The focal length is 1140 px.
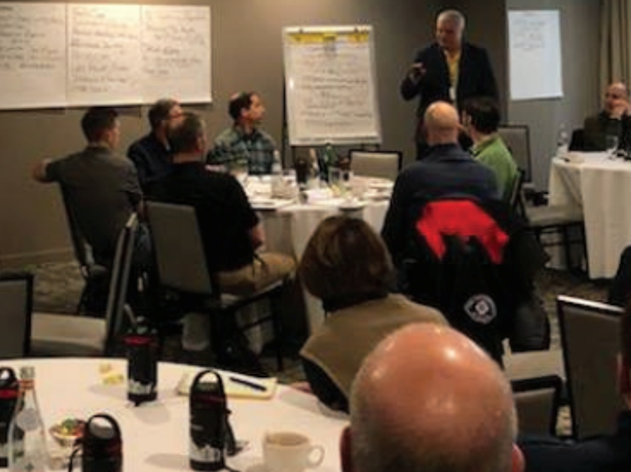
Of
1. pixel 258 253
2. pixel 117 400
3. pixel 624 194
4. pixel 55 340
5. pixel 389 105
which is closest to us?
pixel 117 400

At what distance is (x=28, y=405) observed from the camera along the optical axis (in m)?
2.38

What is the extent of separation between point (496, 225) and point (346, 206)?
5.03 feet

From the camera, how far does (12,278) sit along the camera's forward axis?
3.70m

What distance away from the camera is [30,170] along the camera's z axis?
27.1ft

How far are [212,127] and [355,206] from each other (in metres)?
3.44

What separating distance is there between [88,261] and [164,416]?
3.53 meters

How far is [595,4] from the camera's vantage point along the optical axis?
11.0 metres

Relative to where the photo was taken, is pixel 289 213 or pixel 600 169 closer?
pixel 289 213

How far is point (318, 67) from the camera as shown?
963 cm

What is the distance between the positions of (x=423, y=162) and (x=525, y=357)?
3.64ft

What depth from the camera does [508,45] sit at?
1036 cm

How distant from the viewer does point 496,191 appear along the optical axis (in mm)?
4828

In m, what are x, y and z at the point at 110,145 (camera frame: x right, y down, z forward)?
(-1.11, -0.49, 6.13)

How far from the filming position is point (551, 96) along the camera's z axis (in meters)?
10.9

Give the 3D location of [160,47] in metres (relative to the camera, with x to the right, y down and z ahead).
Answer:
(-1.20, -1.48, 8.81)

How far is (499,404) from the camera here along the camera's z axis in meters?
1.40

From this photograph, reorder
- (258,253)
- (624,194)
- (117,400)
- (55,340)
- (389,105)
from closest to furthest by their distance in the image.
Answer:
(117,400), (55,340), (258,253), (624,194), (389,105)

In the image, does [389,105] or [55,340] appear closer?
[55,340]

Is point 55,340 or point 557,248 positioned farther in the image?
point 557,248

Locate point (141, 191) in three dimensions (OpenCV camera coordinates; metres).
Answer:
(-0.95, -0.24, 6.23)

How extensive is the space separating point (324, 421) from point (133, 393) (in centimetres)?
47

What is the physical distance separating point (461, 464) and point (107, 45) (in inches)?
298
